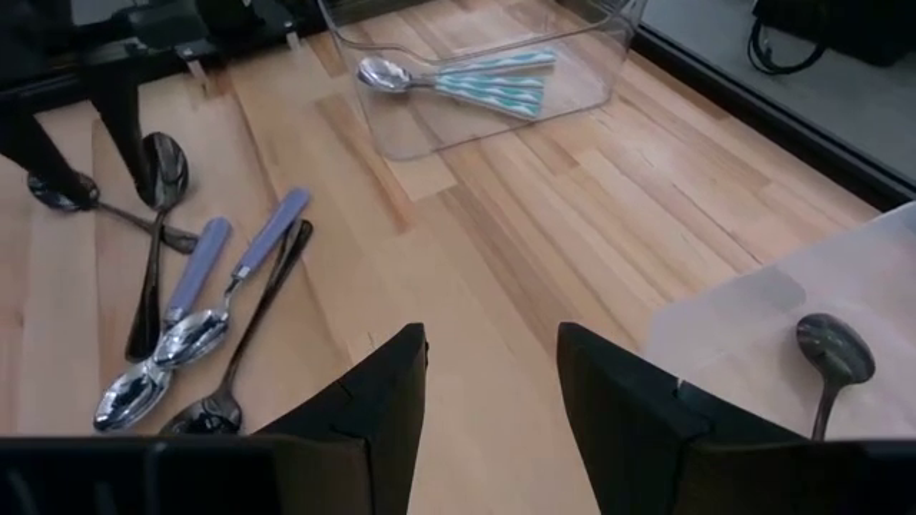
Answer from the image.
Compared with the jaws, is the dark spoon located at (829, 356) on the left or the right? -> right
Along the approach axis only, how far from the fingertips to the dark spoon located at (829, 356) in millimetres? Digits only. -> 128
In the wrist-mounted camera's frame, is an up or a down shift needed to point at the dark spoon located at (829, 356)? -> down
